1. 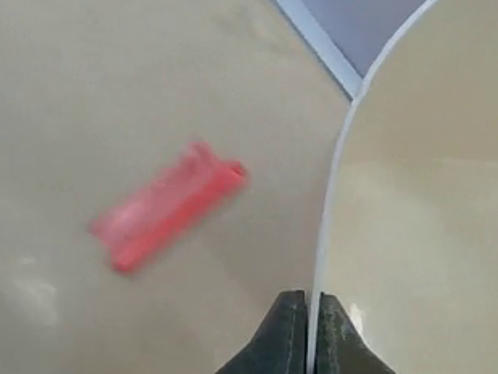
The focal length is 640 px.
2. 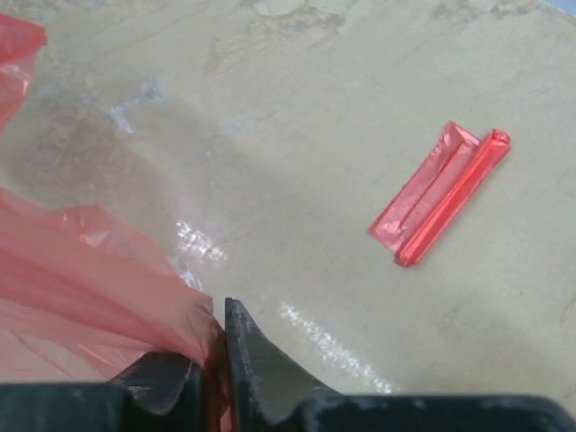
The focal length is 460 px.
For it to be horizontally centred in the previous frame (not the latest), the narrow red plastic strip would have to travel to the right.
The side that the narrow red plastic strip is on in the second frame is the right.
